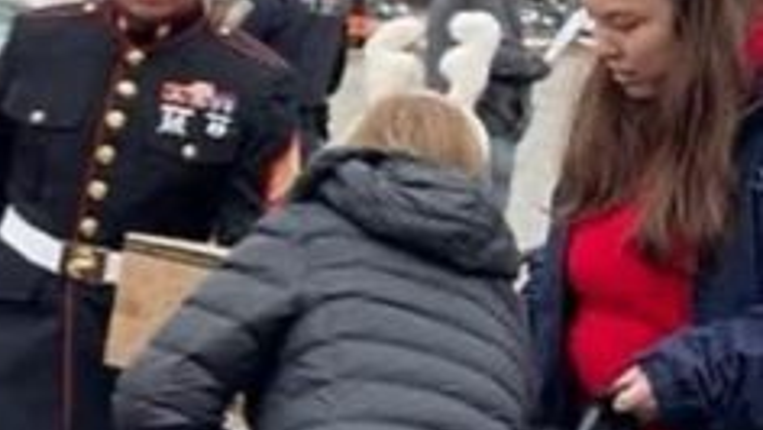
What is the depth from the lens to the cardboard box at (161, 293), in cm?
368.9
